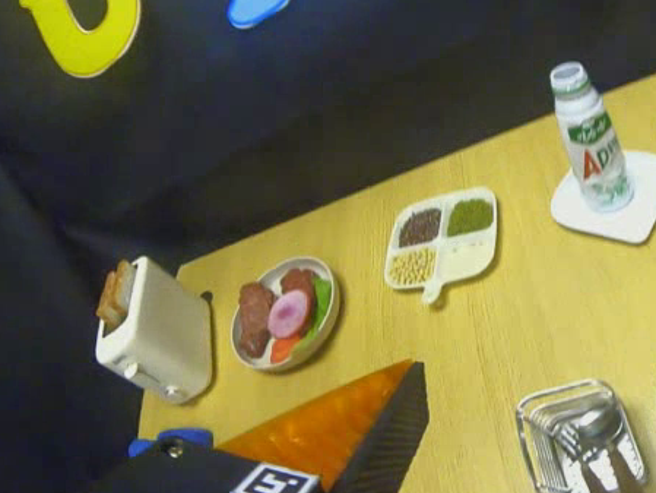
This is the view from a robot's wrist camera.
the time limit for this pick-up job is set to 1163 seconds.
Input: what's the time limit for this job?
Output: 1163 seconds
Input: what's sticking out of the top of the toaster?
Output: there's bread sticking out of the toaster.
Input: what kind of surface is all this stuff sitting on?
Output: it's all on a light, yellowish wood-look tabletop.
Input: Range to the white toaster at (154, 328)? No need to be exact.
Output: 0.68 m
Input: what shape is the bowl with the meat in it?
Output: the bowl is round.
